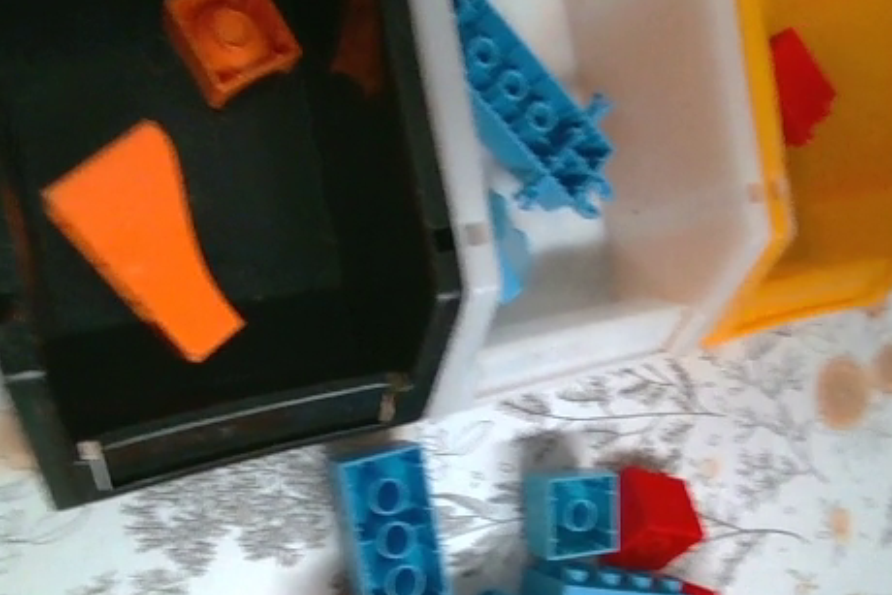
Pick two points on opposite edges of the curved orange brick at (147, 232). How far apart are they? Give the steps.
True size ~ 6.5 cm
Edges: (93, 155), (223, 341)
Size in pixels = sqrt((223 - 93)**2 + (341 - 155)**2) = 227 px
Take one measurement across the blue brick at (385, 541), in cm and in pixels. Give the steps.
True size ~ 3.4 cm
Edges: (346, 549), (435, 531)
Size in pixels = sqrt((435 - 346)**2 + (549 - 531)**2) = 91 px
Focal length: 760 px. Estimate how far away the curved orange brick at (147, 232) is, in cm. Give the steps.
Distance = focal length * true size / size in pixels = 760 * 6.5 / 227 = 21.8 cm
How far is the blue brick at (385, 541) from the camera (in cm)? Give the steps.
Distance = focal length * true size / size in pixels = 760 * 3.4 / 91 = 28.4 cm
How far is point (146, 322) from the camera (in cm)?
25.3
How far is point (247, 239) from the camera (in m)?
0.266
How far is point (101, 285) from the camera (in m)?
0.247
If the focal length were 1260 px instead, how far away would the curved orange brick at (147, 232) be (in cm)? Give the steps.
Distance = focal length * true size / size in pixels = 1260 * 6.5 / 227 = 36.1 cm
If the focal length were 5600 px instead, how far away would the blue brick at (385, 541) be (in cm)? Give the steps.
Distance = focal length * true size / size in pixels = 5600 * 3.4 / 91 = 209.2 cm
